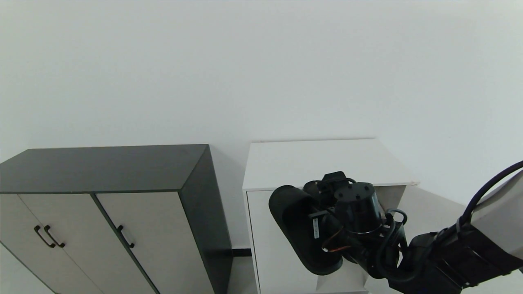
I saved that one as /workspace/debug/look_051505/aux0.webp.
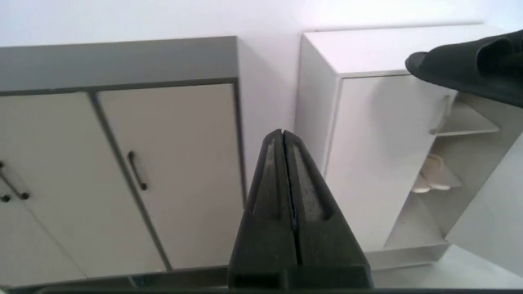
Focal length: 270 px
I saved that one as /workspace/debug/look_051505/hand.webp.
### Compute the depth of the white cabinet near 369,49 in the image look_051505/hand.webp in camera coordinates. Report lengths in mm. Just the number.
493

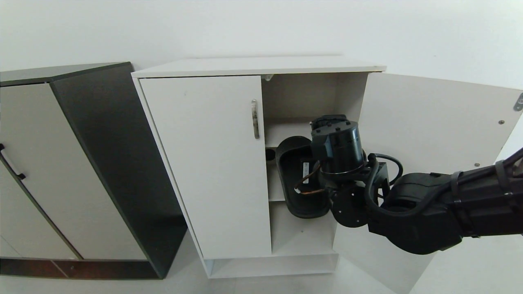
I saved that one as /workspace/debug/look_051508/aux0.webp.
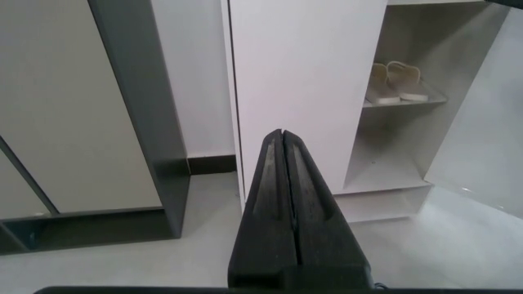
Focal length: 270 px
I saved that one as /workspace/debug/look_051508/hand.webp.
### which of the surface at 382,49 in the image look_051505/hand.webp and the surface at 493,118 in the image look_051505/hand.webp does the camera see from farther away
surface at 493,118 in the image look_051505/hand.webp

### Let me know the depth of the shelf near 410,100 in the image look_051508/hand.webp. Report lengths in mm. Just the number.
526

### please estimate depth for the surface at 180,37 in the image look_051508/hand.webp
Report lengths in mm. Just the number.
582

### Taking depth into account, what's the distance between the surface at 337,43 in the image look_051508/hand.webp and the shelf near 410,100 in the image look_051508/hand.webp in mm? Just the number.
238

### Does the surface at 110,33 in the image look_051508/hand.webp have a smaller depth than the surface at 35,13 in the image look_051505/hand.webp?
Yes.

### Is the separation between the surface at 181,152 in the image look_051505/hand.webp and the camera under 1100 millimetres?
Yes.

